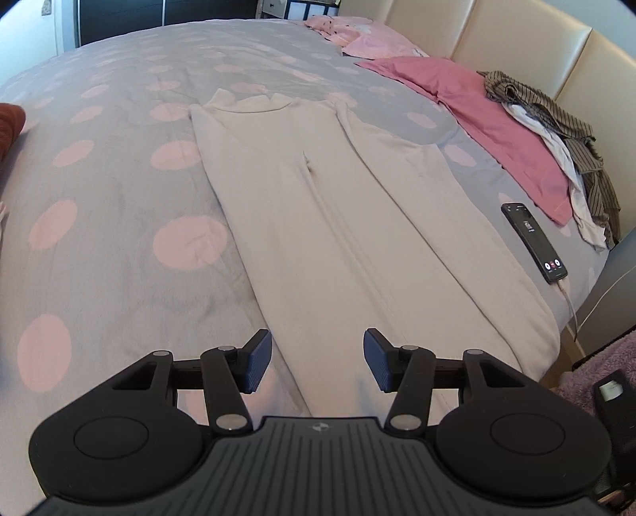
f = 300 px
> What is the direct line distance between the bed near (x=99, y=178) and the point at (x=559, y=150)?
The direct distance between the bed near (x=99, y=178) and the point at (x=559, y=150) works out to 89.8 centimeters.
> Depth check: is the bed near (x=99, y=178) in front of the point at (x=348, y=364) from the camera's point of view?
no
> Between the point at (x=332, y=396) and the point at (x=331, y=241), how far is it?
In the real scene, the point at (x=331, y=241) and the point at (x=332, y=396) are separated by 15.5 centimeters, point to point.
> What's the depth to the point at (x=244, y=457)?
From the lens, the point at (x=244, y=457) is about 4.9 centimeters away.
> Camera-to-point at (x=331, y=241) range?
Looking through the camera, the point at (x=331, y=241) is about 30.3 centimeters away.
> Which sits further from the lens, the point at (x=332, y=396) or the point at (x=559, y=150)?
Between the point at (x=559, y=150) and the point at (x=332, y=396), the object deeper in the scene is the point at (x=559, y=150).
